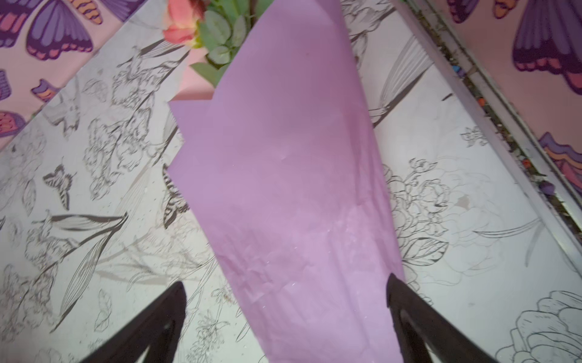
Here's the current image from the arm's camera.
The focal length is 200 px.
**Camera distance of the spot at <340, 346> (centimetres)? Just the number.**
20.7

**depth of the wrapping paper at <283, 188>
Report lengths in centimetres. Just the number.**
22.9

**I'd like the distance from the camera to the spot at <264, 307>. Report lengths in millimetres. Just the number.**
226

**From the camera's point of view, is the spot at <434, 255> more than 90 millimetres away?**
Yes.

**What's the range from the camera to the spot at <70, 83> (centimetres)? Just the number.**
38.4

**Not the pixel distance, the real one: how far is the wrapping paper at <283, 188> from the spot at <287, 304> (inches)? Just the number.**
4.6

